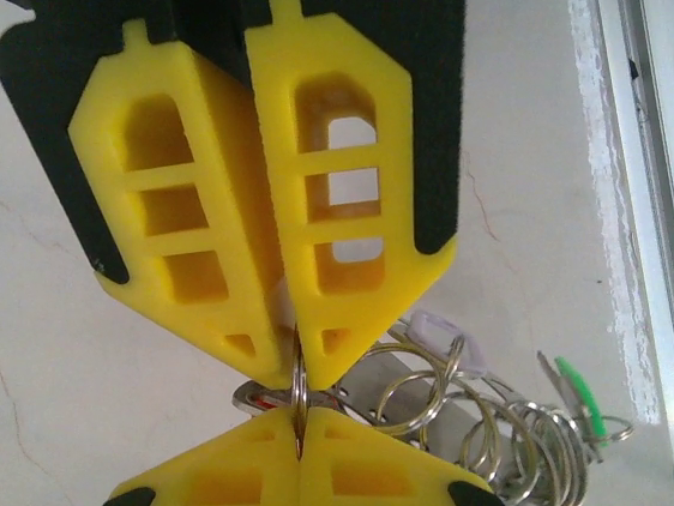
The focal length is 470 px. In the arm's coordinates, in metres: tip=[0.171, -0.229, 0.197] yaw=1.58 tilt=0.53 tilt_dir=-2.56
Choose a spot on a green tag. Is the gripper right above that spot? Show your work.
Green tag: at (585, 395)
Where the gripper would land: (400, 318)
Offset right in the image ≈ 0.093 m
Offset up in the image ≈ -0.038 m
Image right, in the arm's axes = (cos(yaw), sin(yaw)) = (cos(1.58), sin(1.58)) = (-0.009, 1.000)
Image up, in the arm's axes = (-sin(yaw), cos(yaw)) = (-1.000, -0.009)
Move = offset right * image right + offset up * image up = 0.093 * (-0.009, 1.000) + (-0.038) * (-1.000, -0.009) = (0.037, 0.093) m
Target = tip + move = (0.171, -0.229) + (0.037, 0.093) = (0.208, -0.136) m
Length of the move = sqrt(0.037^2 + 0.093^2) = 0.100 m
Lined up (within 0.02 m)? 0.100 >= 0.02, so no
